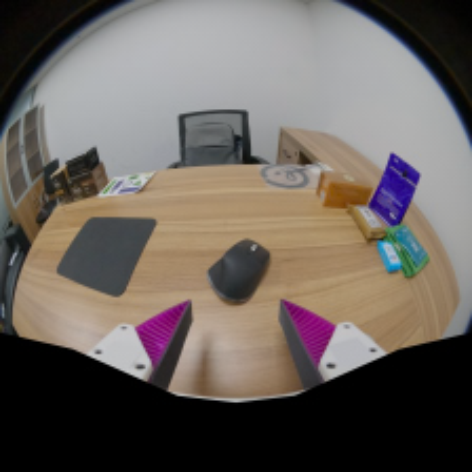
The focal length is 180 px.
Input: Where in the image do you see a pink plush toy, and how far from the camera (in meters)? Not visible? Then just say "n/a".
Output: n/a
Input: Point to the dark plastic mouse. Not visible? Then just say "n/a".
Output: (241, 268)
